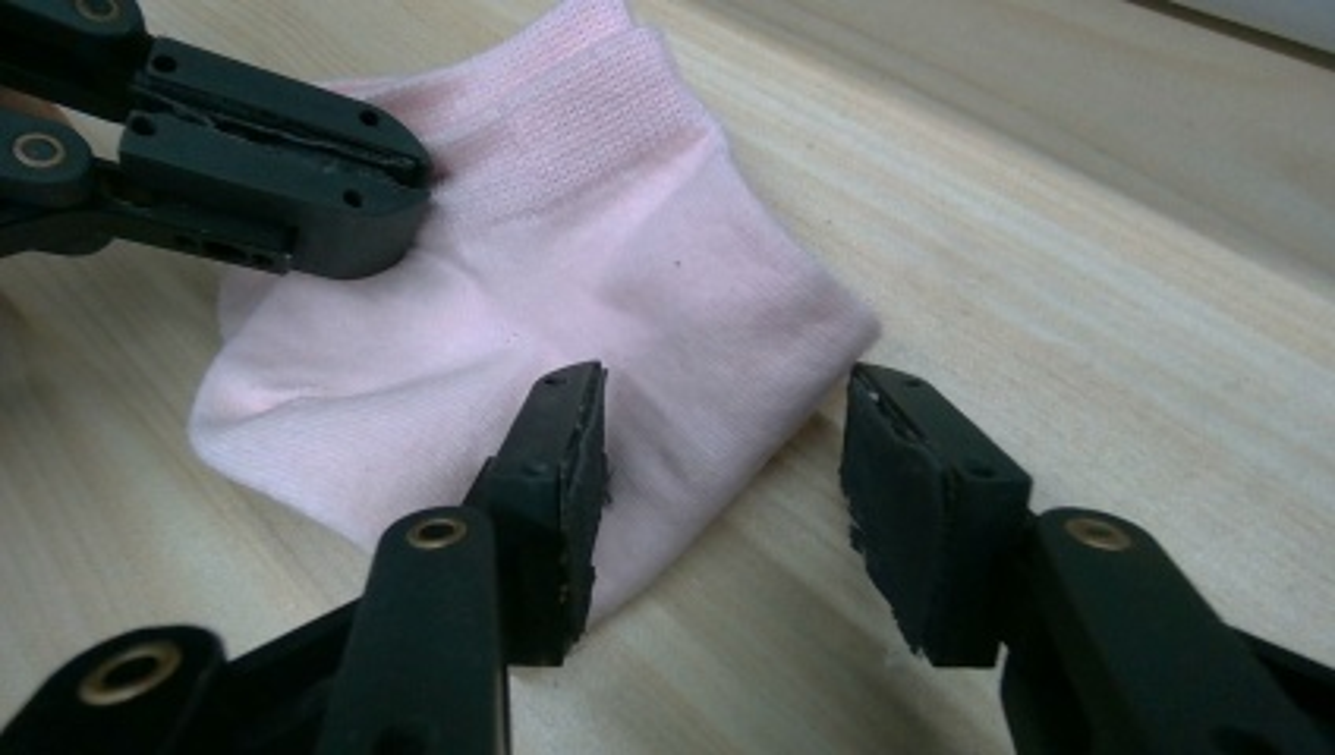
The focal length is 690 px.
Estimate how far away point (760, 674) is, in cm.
10.3
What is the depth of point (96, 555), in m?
0.128
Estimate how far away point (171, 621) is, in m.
0.121
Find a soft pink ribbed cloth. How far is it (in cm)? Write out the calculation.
Location: (606, 253)
Endpoints: (328, 524), (701, 110)
Span in the image = sqrt((701 - 328)^2 + (524 - 110)^2) = 557 px
True span: about 8.0 cm
Distance = focal length * true span / span in the image = 690 * 8.0 / 557 = 9.9 cm
